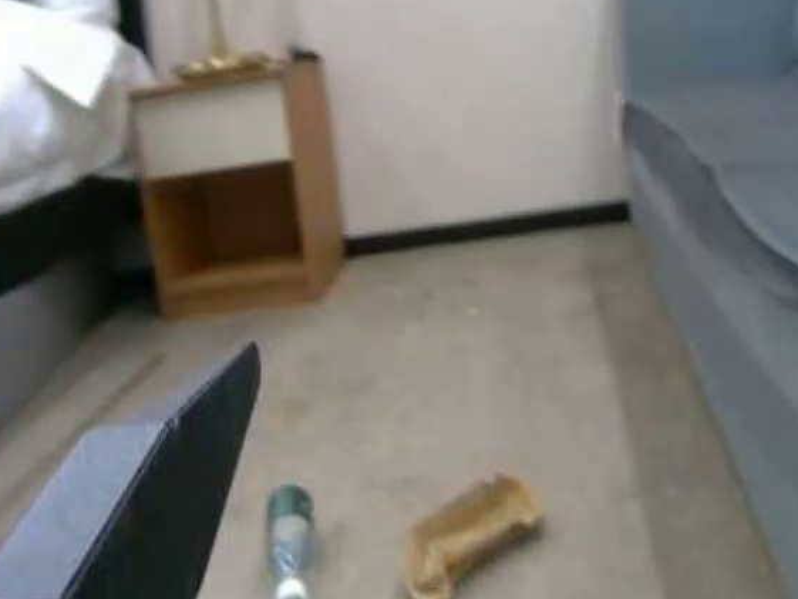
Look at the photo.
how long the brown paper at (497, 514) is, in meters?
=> I'd say 0.169 m.
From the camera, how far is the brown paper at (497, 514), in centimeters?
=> Estimated at 80.9 cm.
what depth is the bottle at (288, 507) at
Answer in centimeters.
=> 83.3 cm.
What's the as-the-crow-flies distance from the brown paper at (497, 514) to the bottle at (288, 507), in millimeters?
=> roughly 250 mm
